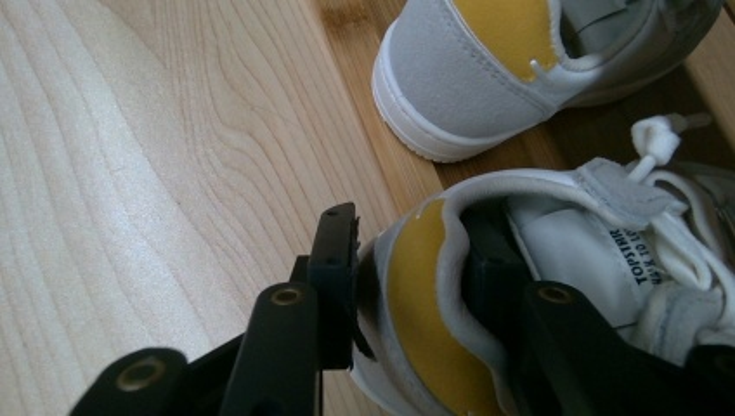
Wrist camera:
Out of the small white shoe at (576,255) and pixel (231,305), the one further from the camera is pixel (231,305).
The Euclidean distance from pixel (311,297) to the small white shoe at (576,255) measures 6.8 cm.
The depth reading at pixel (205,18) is 16.2 cm.
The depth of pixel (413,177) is 15.7 cm.
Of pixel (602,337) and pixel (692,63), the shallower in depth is pixel (602,337).
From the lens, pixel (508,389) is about 7.1 cm away.
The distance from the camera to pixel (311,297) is 7.1 cm.
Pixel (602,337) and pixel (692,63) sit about 20.6 cm from each other.
